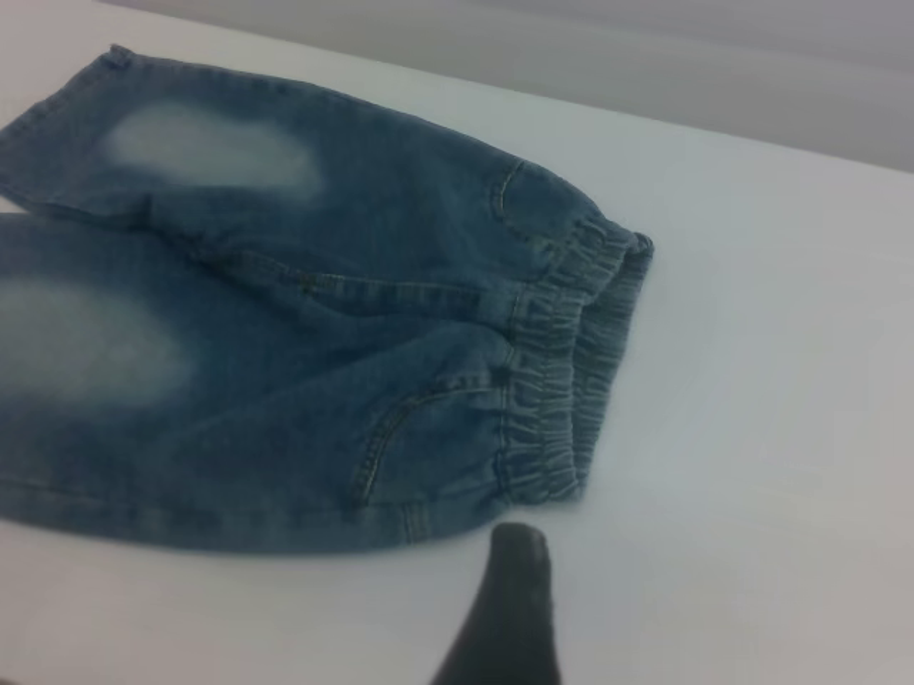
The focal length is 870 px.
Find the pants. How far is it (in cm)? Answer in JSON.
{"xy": [286, 344], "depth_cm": 53.9}
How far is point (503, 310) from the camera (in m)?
0.546
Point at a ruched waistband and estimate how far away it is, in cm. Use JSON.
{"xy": [549, 378], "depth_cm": 51.0}
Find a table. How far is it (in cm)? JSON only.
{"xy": [771, 427], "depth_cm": 52.4}
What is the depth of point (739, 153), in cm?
70.7
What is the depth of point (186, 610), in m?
0.438
